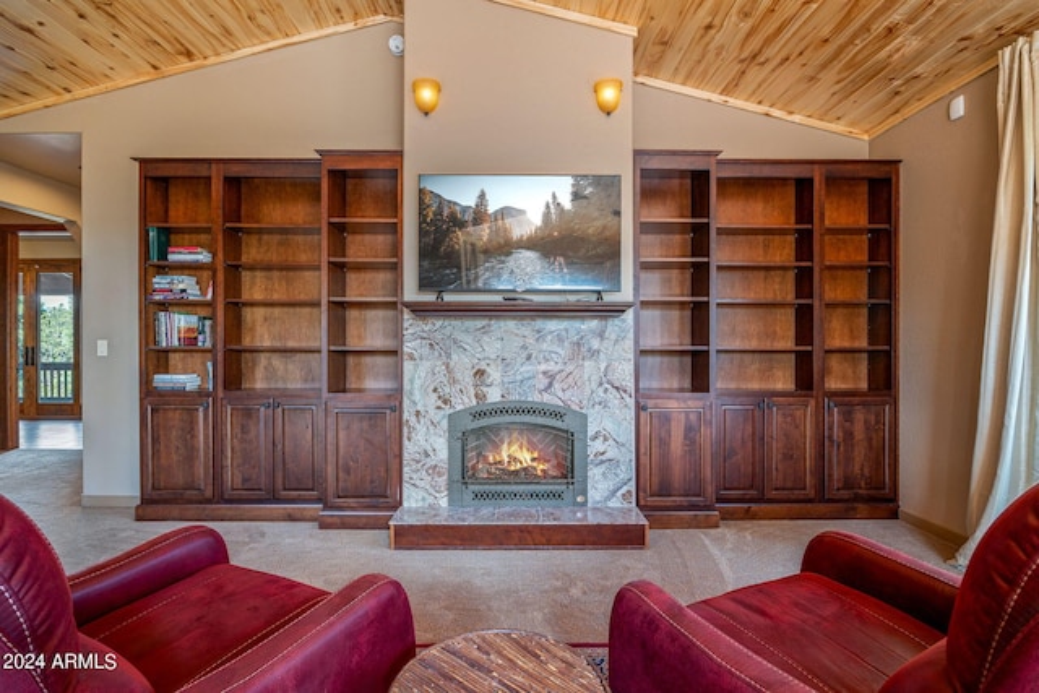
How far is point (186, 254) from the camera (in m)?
3.727
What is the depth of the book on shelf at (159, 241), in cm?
372.7
